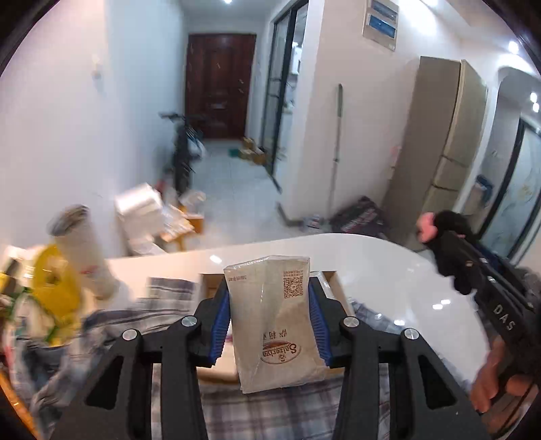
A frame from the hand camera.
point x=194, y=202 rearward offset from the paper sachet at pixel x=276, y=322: 1.38 metres.
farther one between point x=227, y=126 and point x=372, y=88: Point x=227, y=126.
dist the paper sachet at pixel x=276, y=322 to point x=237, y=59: 4.10 metres.
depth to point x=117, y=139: 1.00 metres.
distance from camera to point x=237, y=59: 2.77 metres.
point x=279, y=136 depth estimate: 2.32 metres.
